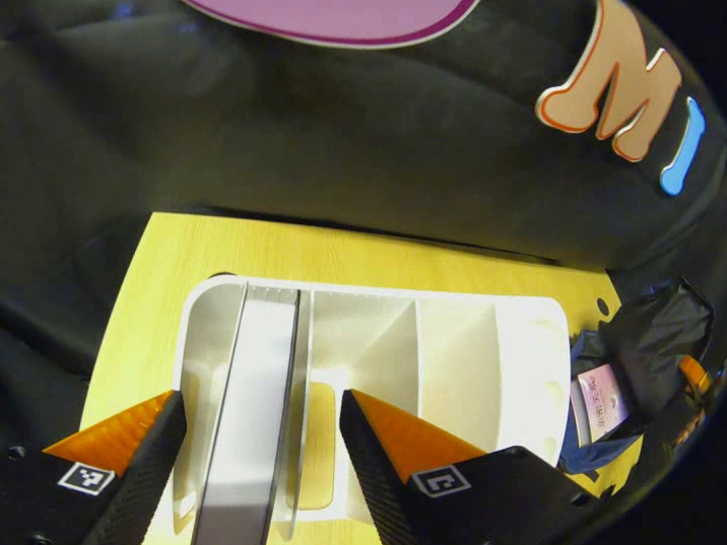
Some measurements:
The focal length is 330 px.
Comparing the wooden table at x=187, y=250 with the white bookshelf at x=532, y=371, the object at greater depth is the wooden table.
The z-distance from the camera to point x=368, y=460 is 9.9cm.
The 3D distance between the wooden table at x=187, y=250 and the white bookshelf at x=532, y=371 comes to 44.8cm.
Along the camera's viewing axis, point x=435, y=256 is 56.0cm out.
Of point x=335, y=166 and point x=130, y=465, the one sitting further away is point x=335, y=166.
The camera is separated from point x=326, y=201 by 41.9cm.
